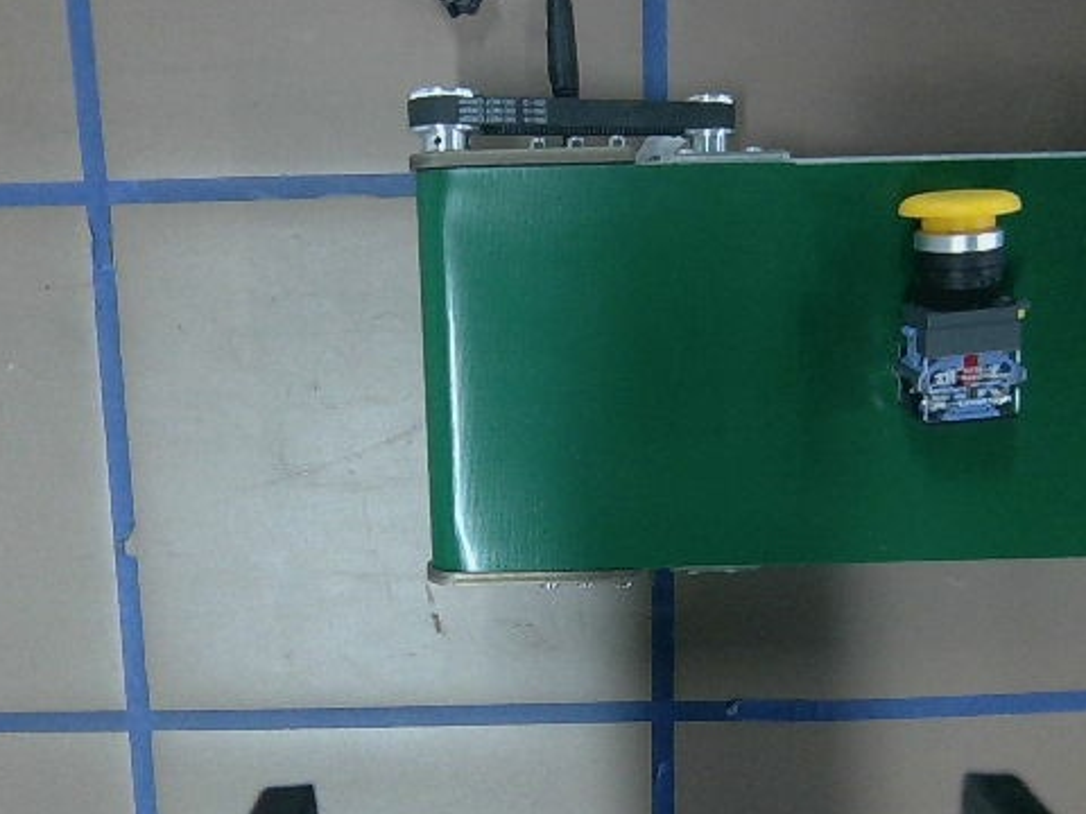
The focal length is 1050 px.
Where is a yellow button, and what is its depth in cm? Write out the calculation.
Position in the image: (946, 209)
Edges: (899, 212), (1014, 212)
Apparent span = 1014 − 899 = 115 px
Physical span ≈ 3.9 cm
Distance = focal length × physical span / apparent span = 1050 × 3.9 / 115 = 35.6 cm
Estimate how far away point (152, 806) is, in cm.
49.0
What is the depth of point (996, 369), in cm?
36.4
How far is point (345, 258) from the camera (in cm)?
44.9
